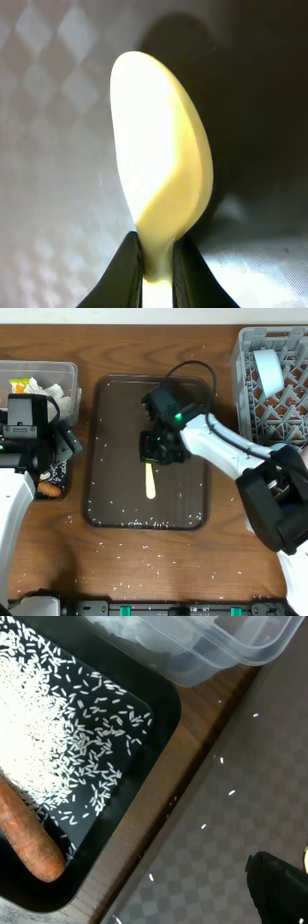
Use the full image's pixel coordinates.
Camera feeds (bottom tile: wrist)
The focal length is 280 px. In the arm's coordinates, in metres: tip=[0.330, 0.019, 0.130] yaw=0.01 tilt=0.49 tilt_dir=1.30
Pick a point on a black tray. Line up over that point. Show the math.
Black tray: pixel (98, 843)
Going straight down, the gripper lands at: (92, 812)
Offset right in the picture ≈ 0.004 m
Offset up in the picture ≈ -0.021 m
Picture right, in the arm's axes = (cos(yaw), sin(yaw)) = (cos(0.01), sin(0.01)) = (1.000, 0.010)
Picture up, in the arm's axes = (-sin(yaw), cos(yaw)) = (-0.010, 1.000)
Move = offset right × picture right + offset up × picture up = 0.004 × (1.000, 0.010) + (-0.021) × (-0.010, 1.000) = (0.004, -0.021) m
Goal = tip + move = (0.330, 0.019) + (0.004, -0.021) = (0.334, -0.002) m
Length of the move = √(0.004² + (-0.021)²) = 0.021 m
Lined up before moving (within 0.02 m)? 0.021 ≥ 0.02, so no
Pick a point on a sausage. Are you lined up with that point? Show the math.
Sausage: pixel (9, 811)
Going straight down, the gripper lands at: (92, 812)
Offset right in the picture ≈ -0.062 m
Offset up in the picture ≈ 0.004 m
Picture right, in the arm's axes = (cos(yaw), sin(yaw)) = (cos(0.01), sin(0.01)) = (1.000, 0.010)
Picture up, in the arm's axes = (-sin(yaw), cos(yaw)) = (-0.010, 1.000)
Move = offset right × picture right + offset up × picture up = -0.062 × (1.000, 0.010) + 0.004 × (-0.010, 1.000) = (-0.062, 0.003) m
Goal = tip + move = (0.330, 0.019) + (-0.062, 0.003) = (0.268, 0.022) m
Length of the move = √((-0.062)² + 0.003²) = 0.062 m
Lined up (within 0.02 m)? 0.062 ≥ 0.02, so no
